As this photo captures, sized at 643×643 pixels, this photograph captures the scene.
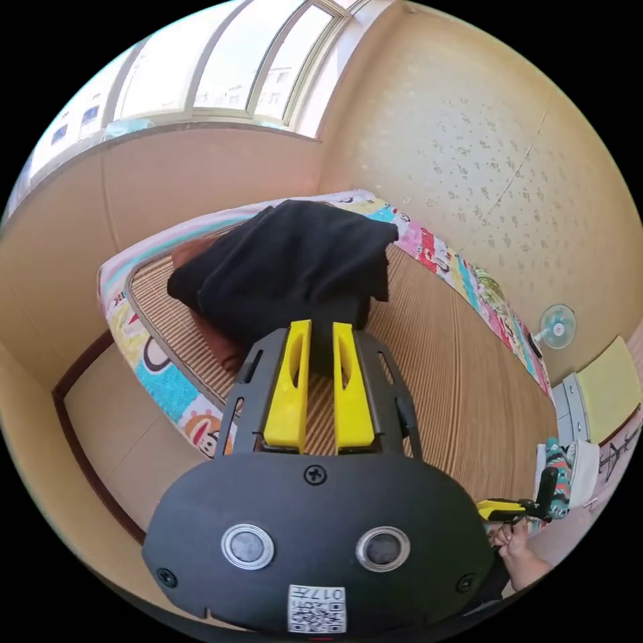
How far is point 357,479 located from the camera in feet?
0.147

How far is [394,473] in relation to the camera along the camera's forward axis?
46 mm

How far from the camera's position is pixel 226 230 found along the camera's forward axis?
0.428 metres
